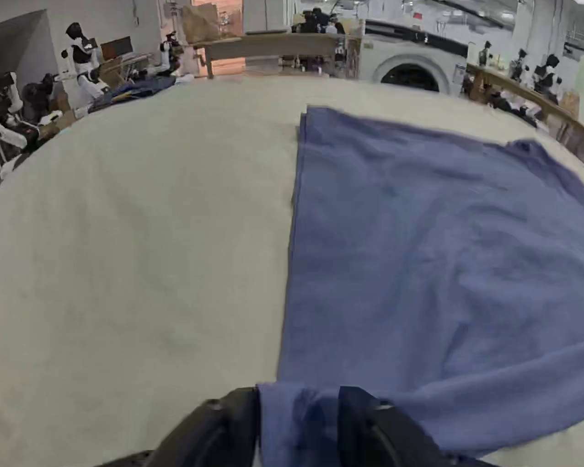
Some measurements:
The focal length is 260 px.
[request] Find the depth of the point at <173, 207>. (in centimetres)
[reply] 24.2 cm
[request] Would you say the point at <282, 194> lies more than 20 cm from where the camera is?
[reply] Yes
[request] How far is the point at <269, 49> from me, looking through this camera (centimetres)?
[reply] 121.6 cm
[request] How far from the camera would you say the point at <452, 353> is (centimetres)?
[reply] 14.3 cm
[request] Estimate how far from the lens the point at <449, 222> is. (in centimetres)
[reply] 22.7 cm
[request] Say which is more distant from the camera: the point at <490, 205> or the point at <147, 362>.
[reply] The point at <490, 205>
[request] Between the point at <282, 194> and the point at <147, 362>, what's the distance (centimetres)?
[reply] 18.6 cm
